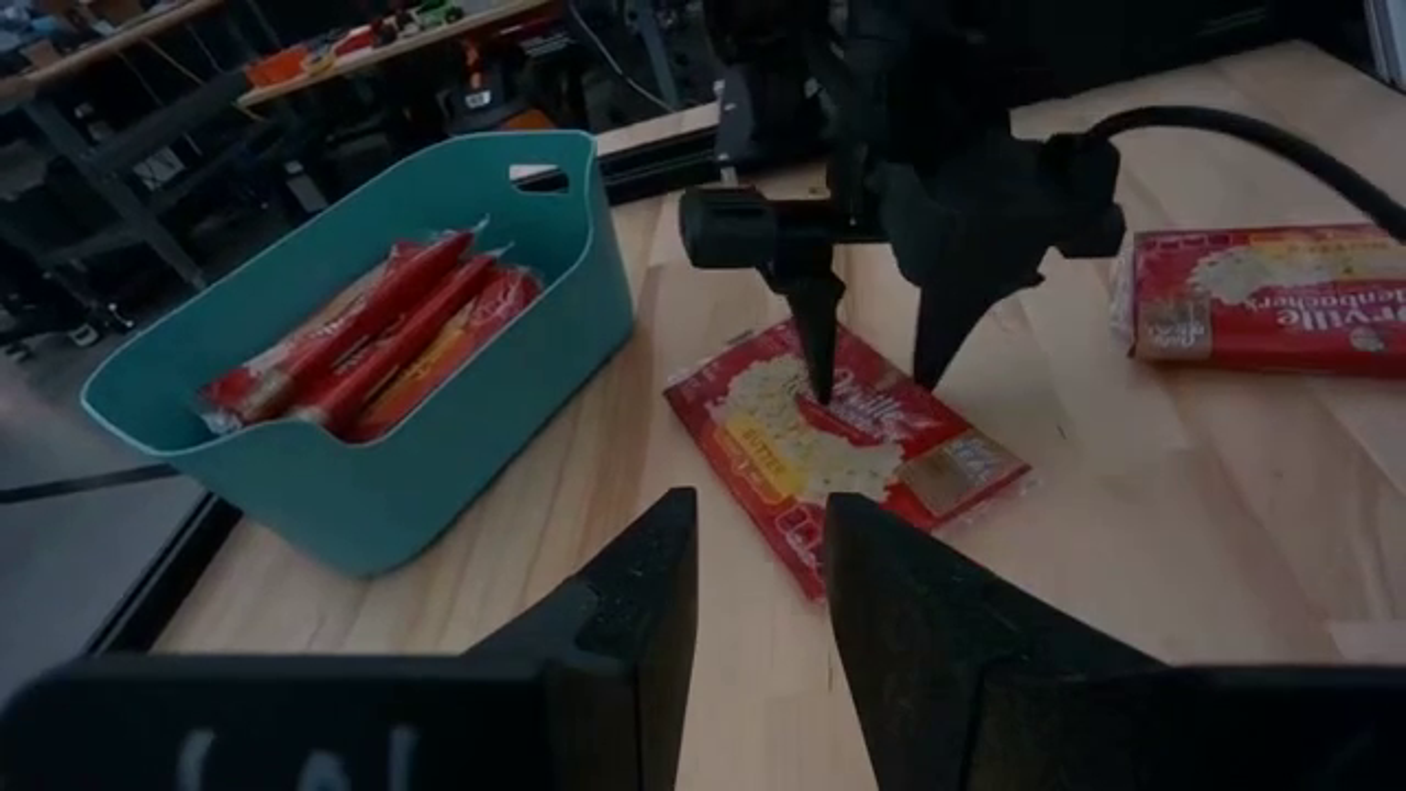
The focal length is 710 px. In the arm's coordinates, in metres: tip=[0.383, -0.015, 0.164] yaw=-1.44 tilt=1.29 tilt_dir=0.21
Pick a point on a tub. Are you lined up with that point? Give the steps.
Tub: at (396, 449)
Where the gripper would land if it went straight down: below the picture
Gap right in the picture ~ -0.187 m
Gap up in the picture ~ 0.178 m
Picture right, in the arm's axes = (cos(yaw), sin(yaw)) = (cos(-1.44), sin(-1.44)) = (0.130, -0.991)
Picture up, in the arm's axes = (-sin(yaw), cos(yaw)) = (0.991, 0.130)
Move = gap right * picture right + gap up * picture up = -0.187 * (0.130, -0.991) + 0.178 * (0.991, 0.130) = (0.152, 0.208) m
Target = tip + move = (0.383, -0.015) + (0.152, 0.208) = (0.535, 0.193) m
Distance to move = sqrt(0.152**2 + 0.208**2) = 0.258 m
Lined up (within 0.02 m)? 0.258 >= 0.02, so no
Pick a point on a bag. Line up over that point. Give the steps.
Bag: at (835, 449)
Where the gripper would land if it went straight down: below the picture
Gap right in the picture ~ 0.010 m
Gap up in the picture ~ 0.179 m
Picture right, in the arm's axes = (cos(yaw), sin(yaw)) = (cos(-1.44), sin(-1.44)) = (0.130, -0.991)
Picture up, in the arm's axes = (-sin(yaw), cos(yaw)) = (0.991, 0.130)
Move = gap right * picture right + gap up * picture up = 0.010 * (0.130, -0.991) + 0.179 * (0.991, 0.130) = (0.179, 0.013) m
Target = tip + move = (0.383, -0.015) + (0.179, 0.013) = (0.562, -0.002) m
Distance to move = sqrt(0.179**2 + 0.013**2) = 0.179 m
Lined up before the move (within 0.02 m)? 0.179 >= 0.02, so no
